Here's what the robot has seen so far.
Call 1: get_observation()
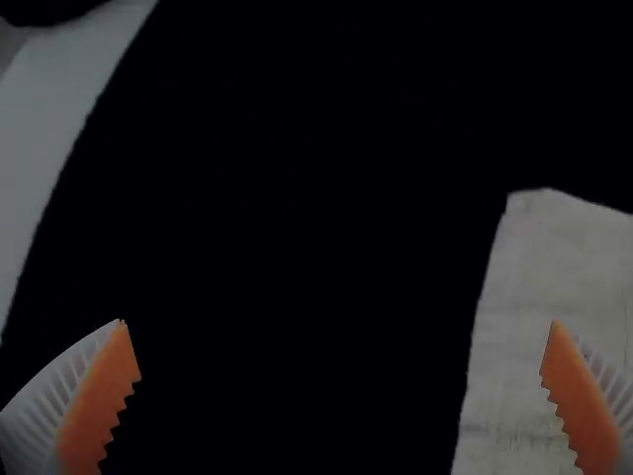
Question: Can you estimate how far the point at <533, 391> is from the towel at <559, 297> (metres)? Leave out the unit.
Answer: 0.055

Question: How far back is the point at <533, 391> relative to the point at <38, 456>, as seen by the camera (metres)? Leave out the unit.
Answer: 0.163

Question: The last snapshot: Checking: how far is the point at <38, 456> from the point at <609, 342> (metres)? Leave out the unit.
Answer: 0.259

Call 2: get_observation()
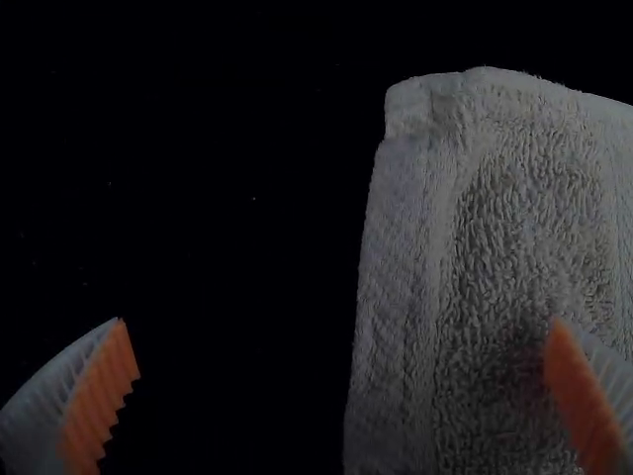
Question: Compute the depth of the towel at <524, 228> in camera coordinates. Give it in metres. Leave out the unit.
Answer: 0.118

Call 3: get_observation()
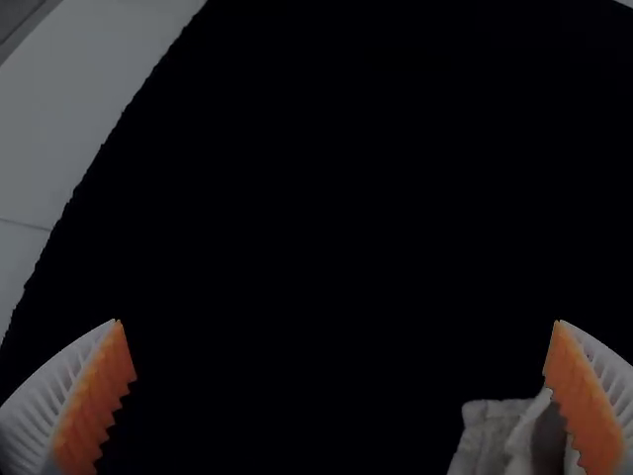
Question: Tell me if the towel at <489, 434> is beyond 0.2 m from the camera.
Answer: Yes.

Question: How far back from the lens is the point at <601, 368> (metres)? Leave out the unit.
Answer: 0.105

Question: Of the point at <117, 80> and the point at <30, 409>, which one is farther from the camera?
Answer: point at <117, 80>

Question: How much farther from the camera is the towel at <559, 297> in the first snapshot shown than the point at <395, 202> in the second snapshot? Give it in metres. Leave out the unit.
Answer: 0.151

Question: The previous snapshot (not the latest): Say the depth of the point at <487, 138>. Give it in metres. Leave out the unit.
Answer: 0.119

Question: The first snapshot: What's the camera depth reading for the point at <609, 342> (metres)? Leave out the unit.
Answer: 0.249

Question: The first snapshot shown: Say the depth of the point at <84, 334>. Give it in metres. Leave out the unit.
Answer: 0.279

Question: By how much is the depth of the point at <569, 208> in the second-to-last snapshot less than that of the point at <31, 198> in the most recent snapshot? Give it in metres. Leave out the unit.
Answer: 0.198

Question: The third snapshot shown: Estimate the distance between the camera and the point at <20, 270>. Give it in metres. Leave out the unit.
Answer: 0.281

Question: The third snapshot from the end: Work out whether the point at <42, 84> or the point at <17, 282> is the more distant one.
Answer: point at <42, 84>

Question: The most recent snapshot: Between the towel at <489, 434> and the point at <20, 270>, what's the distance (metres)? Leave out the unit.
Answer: 0.287

